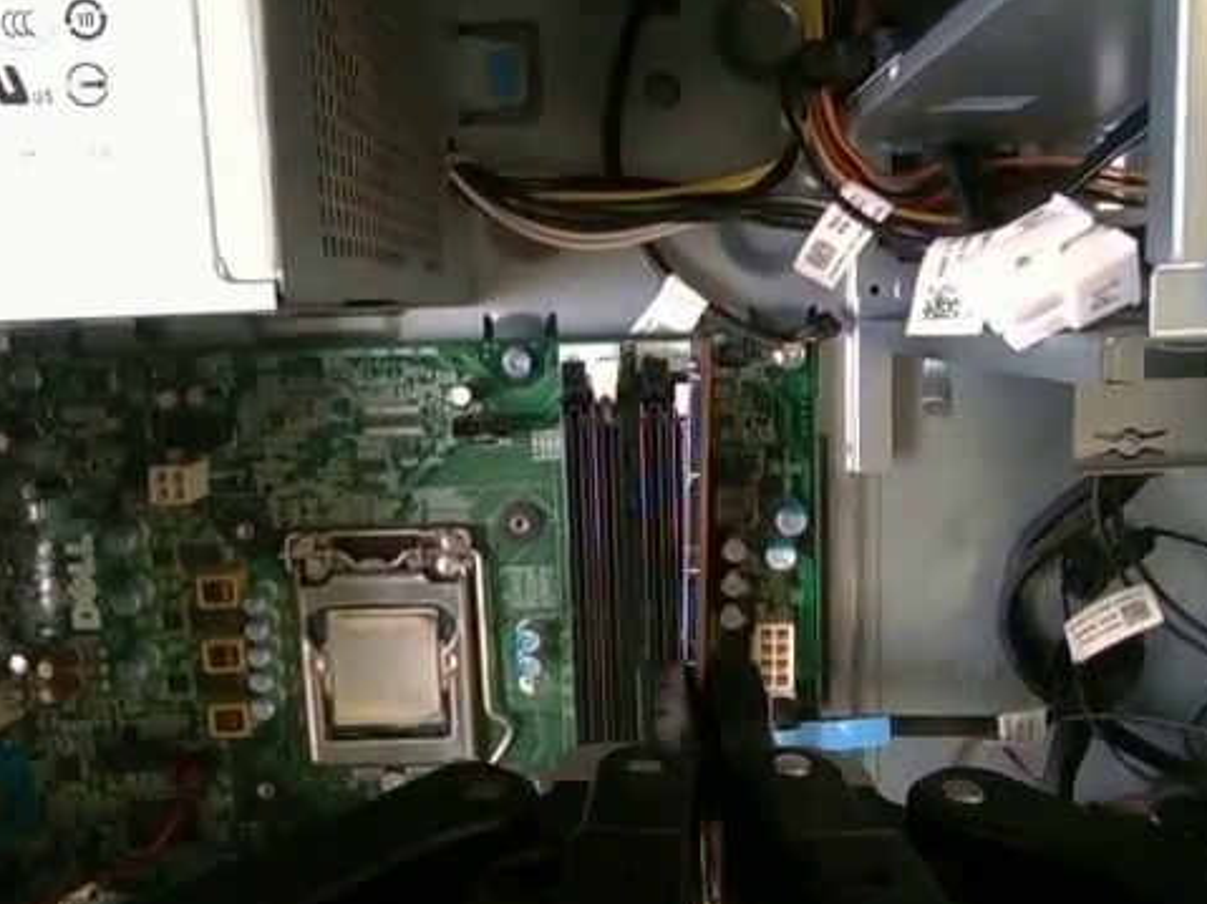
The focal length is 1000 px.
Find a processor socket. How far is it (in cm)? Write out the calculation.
Pixel: (399, 693)
Edge pixels: (303, 656), (485, 633)
Span in pixels = √((485 − 303)² + (656 − 633)²) = 183 px
Actual span ≈ 5.0 cm
Depth = focal length × actual span ÷ span in pixels = 1000 × 5.0 ÷ 183 = 27.3 cm
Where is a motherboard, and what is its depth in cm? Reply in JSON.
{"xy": [248, 587], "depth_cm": 27.1}
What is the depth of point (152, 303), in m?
0.122
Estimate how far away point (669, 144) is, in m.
0.266
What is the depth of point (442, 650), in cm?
27.1
